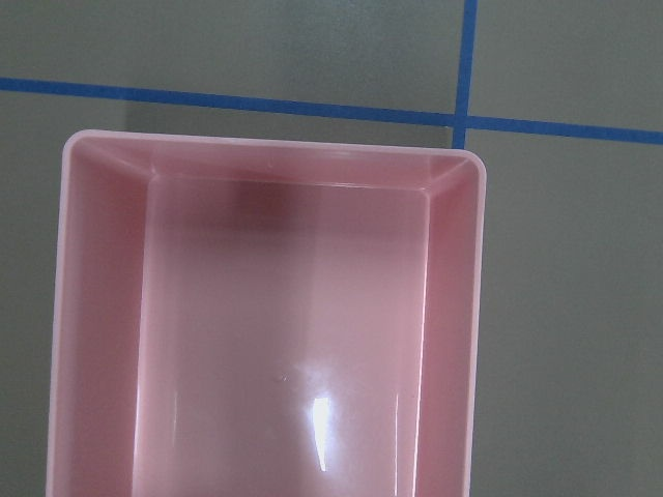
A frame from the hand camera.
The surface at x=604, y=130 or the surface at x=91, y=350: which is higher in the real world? the surface at x=91, y=350
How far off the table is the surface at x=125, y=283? 26 mm
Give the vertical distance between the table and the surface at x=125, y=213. 31 mm
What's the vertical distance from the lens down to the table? 381 mm
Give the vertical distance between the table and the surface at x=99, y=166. 70 mm
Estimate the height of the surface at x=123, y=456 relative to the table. 19 mm
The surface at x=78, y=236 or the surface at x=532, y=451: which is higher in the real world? the surface at x=78, y=236
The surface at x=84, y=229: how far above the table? 80 mm
